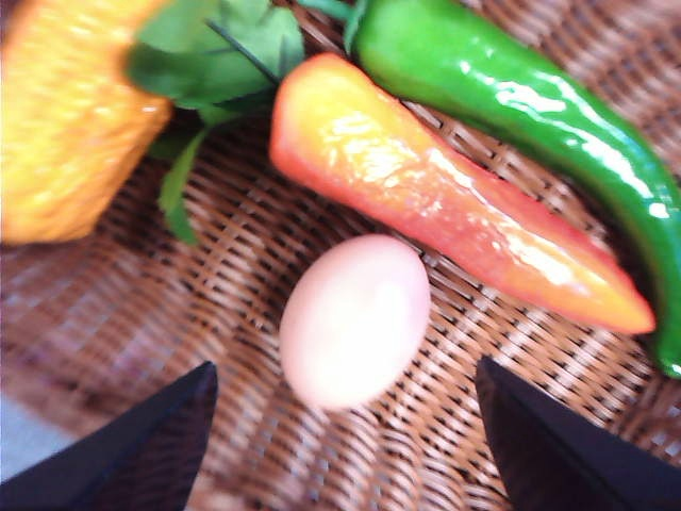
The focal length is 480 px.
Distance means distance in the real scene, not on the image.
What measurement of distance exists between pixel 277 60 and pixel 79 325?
10.5 cm

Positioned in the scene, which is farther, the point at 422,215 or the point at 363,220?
the point at 363,220

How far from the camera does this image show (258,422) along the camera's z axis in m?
0.163

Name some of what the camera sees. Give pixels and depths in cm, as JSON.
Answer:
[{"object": "egg", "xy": [354, 323], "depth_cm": 14.4}, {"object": "leaves", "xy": [218, 53], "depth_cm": 13.6}, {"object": "carrot", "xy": [447, 208], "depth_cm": 14.1}, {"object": "pepper", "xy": [533, 117], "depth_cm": 13.7}]

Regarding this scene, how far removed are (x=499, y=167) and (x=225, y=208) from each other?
0.329ft

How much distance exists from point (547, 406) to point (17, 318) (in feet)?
0.492

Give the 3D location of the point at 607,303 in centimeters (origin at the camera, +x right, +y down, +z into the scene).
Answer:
(7.9, 1.5, 15.2)

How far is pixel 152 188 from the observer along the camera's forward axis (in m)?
0.179

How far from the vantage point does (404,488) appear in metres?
0.177

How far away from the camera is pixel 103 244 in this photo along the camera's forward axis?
0.180 meters

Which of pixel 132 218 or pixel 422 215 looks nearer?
pixel 422 215

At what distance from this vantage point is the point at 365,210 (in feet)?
0.476

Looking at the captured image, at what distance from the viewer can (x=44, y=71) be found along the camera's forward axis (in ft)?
0.412

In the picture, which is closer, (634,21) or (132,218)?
(634,21)

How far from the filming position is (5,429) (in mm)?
205

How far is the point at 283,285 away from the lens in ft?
0.601

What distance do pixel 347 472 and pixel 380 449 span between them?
19 mm

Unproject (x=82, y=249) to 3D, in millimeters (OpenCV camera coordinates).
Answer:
(-98, -2, 175)
